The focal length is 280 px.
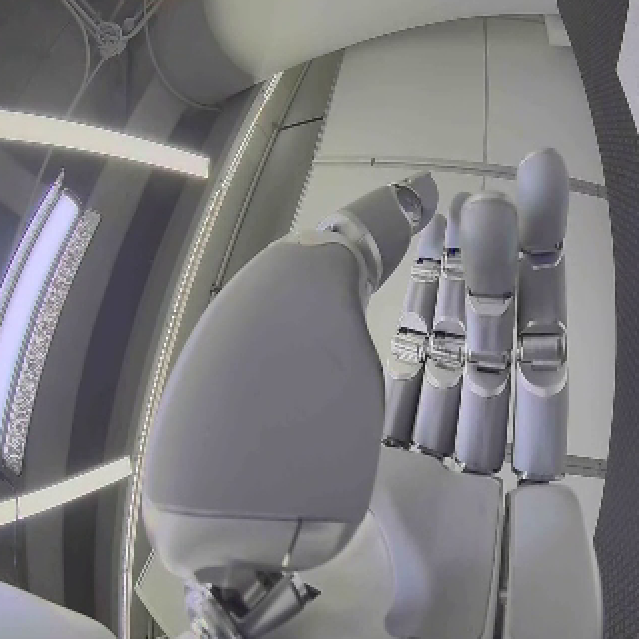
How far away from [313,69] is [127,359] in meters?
2.347

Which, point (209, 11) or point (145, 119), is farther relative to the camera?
point (145, 119)

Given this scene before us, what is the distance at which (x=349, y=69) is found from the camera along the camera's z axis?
1.311 meters

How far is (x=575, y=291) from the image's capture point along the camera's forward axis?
0.680m

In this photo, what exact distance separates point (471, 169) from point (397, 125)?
0.402 meters

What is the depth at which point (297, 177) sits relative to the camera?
1.742 m

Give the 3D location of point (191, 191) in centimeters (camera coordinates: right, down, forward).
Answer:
(-81.8, -61.9, 154.3)

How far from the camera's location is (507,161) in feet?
2.745

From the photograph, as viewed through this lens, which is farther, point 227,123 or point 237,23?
point 227,123

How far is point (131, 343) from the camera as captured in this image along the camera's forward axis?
56.22 inches

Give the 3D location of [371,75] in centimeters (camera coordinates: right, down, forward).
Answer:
(25.5, -106.7, 122.5)

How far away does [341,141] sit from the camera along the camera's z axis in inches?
48.75

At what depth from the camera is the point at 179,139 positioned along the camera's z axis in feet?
5.176

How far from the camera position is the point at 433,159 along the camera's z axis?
98.7cm

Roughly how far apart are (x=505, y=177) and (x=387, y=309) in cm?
63.8

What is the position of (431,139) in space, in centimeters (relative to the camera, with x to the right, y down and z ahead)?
(47.5, -62.8, 100.5)

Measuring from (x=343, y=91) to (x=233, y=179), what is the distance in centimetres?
93.7

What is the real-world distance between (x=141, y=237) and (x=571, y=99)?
238.5cm

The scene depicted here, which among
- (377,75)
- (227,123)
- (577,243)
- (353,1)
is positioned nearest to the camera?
(577,243)

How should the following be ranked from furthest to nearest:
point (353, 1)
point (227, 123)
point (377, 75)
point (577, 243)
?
point (227, 123) > point (377, 75) > point (353, 1) > point (577, 243)

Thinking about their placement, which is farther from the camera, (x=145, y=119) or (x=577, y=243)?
(x=145, y=119)

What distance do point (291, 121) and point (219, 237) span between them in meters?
0.985

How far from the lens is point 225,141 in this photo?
5.275ft
